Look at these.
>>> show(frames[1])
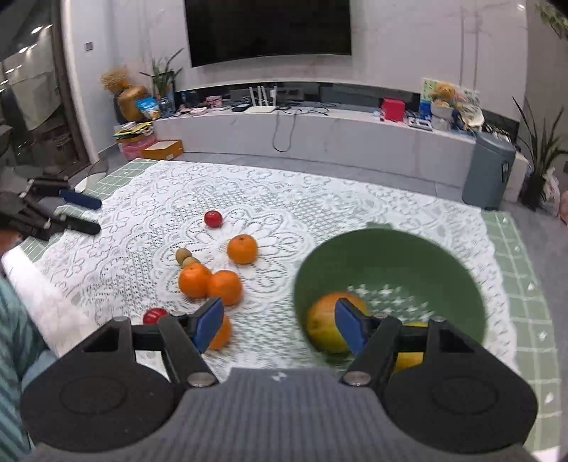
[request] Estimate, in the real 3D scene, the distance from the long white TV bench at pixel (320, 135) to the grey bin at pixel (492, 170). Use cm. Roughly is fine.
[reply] Straight line: 103 cm.
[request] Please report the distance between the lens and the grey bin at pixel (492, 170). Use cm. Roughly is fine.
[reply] Its depth is about 99 cm.
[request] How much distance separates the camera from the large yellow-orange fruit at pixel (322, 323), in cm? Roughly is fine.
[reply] Looks like 24 cm.
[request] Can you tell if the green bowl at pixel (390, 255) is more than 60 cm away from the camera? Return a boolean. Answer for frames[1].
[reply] False
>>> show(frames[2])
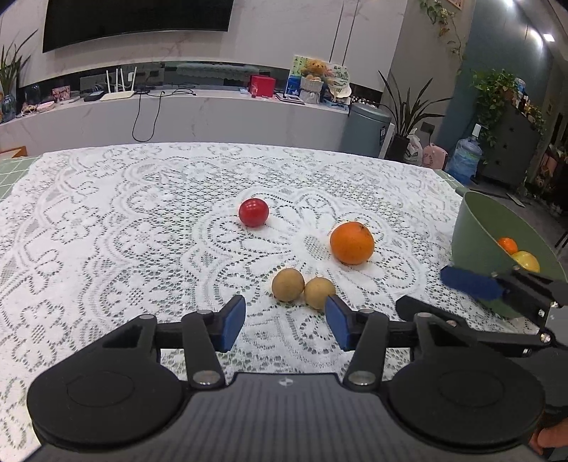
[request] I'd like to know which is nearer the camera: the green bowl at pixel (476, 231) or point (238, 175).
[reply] The green bowl at pixel (476, 231), I think.
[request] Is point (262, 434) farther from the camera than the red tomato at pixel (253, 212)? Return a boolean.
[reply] False
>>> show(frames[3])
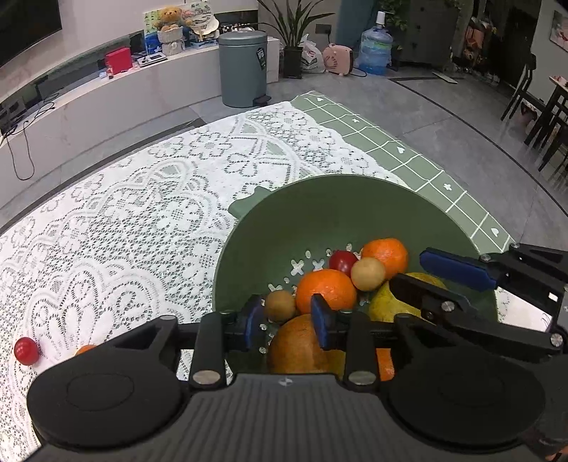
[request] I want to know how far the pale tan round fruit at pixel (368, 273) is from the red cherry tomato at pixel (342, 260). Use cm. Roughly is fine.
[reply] Estimated: 4 cm.
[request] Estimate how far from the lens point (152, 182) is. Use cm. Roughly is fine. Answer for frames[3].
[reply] 31 cm.
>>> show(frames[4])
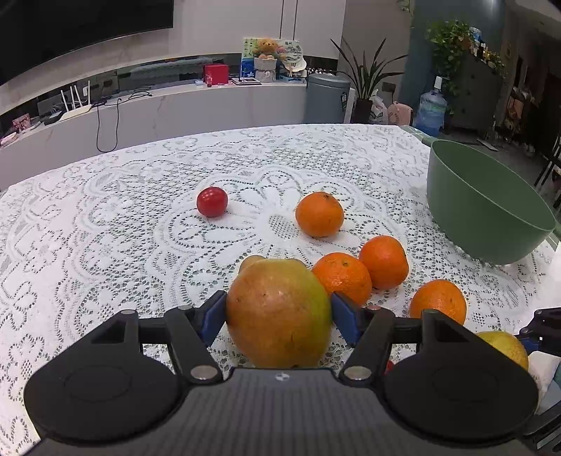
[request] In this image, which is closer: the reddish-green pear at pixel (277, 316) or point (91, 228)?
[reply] I'd say the reddish-green pear at pixel (277, 316).
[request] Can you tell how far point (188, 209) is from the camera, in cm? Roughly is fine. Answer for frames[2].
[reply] Roughly 29 cm from the viewpoint.
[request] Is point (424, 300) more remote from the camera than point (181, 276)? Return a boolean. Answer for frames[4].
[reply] False
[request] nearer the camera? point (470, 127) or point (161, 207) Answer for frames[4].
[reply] Point (161, 207) is nearer the lens.
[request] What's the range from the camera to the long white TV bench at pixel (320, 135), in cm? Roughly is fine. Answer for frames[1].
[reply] The camera is 154 cm from the long white TV bench at pixel (320, 135).
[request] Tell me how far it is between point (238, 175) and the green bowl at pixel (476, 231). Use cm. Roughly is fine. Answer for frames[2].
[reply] Estimated: 32 cm.
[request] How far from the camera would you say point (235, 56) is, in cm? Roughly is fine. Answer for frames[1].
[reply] Maybe 154 cm.
